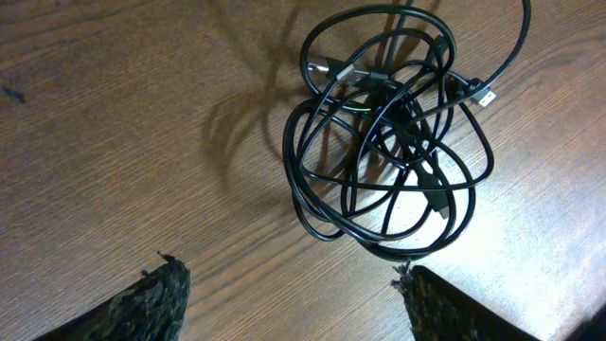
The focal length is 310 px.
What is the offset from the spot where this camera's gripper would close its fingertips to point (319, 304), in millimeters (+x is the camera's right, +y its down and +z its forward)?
(12, 62, 126)

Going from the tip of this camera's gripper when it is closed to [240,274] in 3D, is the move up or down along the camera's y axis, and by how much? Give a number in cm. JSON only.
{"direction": "down", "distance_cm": 3.2}

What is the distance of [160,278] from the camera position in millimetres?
79

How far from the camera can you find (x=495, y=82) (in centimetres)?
25.1

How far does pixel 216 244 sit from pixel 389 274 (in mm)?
137

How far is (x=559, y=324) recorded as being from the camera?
1.135 feet

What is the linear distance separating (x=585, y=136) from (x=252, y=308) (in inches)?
14.14

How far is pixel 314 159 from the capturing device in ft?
0.661

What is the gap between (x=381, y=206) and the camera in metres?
0.227

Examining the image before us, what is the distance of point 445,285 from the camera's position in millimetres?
79

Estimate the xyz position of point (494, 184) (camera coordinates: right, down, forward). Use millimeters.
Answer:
(168, 12, 269)

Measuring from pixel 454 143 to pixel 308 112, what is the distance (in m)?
0.129

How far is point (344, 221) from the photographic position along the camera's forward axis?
17.5 centimetres

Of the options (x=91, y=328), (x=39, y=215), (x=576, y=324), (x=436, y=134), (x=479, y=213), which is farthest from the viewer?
(x=576, y=324)

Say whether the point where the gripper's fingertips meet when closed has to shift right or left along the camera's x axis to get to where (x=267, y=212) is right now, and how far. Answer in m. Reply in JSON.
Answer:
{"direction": "left", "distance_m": 0.022}

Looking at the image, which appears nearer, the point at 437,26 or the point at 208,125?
the point at 208,125

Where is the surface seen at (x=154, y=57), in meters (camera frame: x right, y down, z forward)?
(-0.078, -0.059, 0.159)

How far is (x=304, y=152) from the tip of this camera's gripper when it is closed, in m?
0.102

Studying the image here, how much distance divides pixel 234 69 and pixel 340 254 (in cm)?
14.2

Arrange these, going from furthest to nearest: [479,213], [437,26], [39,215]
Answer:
1. [479,213]
2. [437,26]
3. [39,215]

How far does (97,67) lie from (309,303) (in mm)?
192

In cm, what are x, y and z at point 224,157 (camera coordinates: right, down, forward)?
(-4.6, -0.8, 18.0)

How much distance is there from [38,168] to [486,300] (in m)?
0.358

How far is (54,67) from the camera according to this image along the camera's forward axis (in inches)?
5.68

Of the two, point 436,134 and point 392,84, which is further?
point 436,134

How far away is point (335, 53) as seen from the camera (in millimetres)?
195
